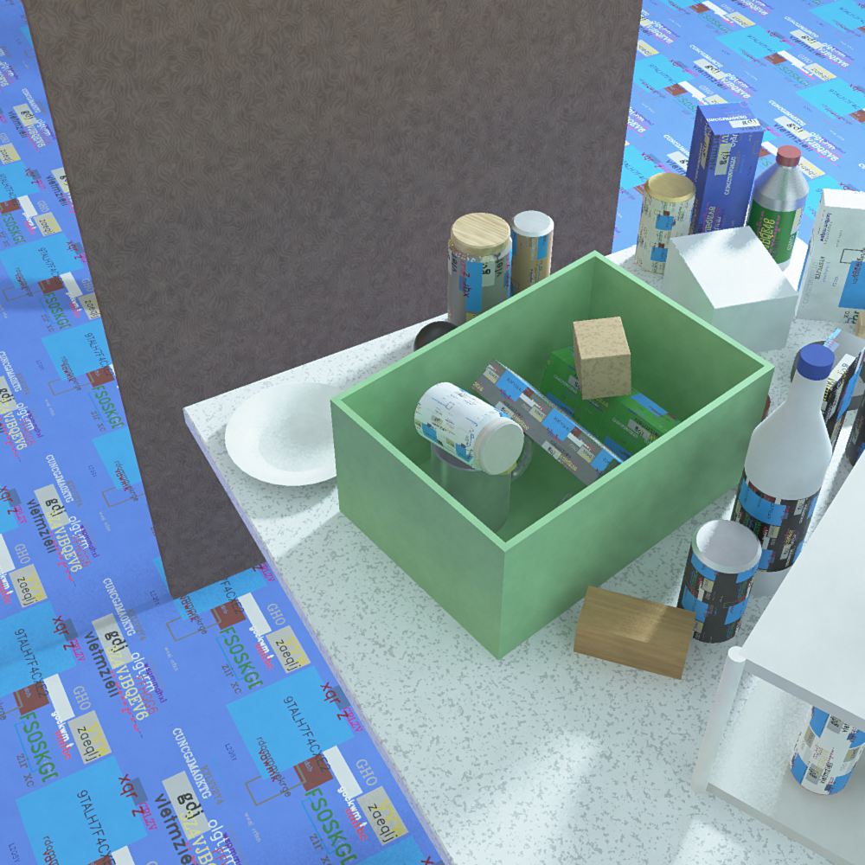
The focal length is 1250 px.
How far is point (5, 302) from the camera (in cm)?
280.4
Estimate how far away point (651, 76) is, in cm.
349.6
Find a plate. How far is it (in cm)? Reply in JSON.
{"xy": [285, 434], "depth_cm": 145.7}
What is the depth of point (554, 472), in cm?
141.3
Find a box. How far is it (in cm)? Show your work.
Location: (546, 423)
Edge pixels: (534, 439), (560, 408)
Size in pixels = √((560 − 534)² + (439 − 408)²) = 40 px
Real size ≈ 4.2 cm
Depth = focal length × real size / size in pixels = 1250 × 4.2 / 40 = 131.2 cm
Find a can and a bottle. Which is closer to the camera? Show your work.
Can: pixel (719, 579), depth ≈ 117.7 cm
Bottle: pixel (778, 205), depth ≈ 159.8 cm
Comparison: 117.7 < 159.8
Closer: can
